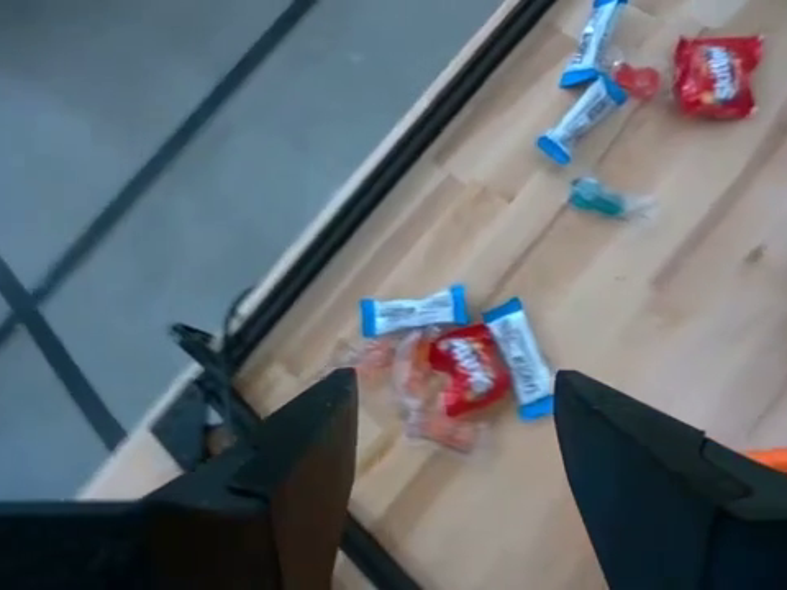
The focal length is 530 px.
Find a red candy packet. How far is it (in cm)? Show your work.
Position in the image: (717, 63)
Opposite edges: (676, 77), (751, 77)
Apparent size = 751 - 676 = 75 px
Actual size ~ 5.8 cm
Depth = focal length * actual size / apparent size = 530 * 5.8 / 75 = 41.0 cm
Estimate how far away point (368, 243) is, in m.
0.490
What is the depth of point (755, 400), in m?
0.388
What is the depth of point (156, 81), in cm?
174.5
